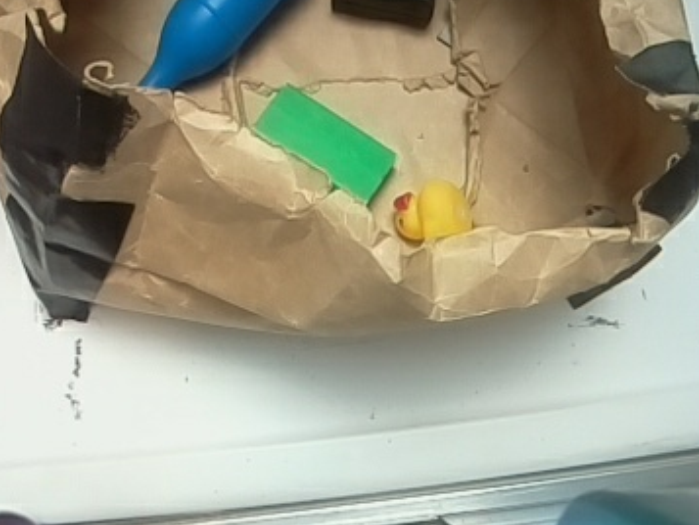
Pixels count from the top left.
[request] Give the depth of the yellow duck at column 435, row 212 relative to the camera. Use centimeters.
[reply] Estimated at 28.1cm.
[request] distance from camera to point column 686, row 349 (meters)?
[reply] The camera is 0.302m from point column 686, row 349.
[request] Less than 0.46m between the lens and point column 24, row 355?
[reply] Yes.
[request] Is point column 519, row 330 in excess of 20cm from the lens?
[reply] Yes.
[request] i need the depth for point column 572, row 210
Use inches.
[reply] Close to 12.0in.
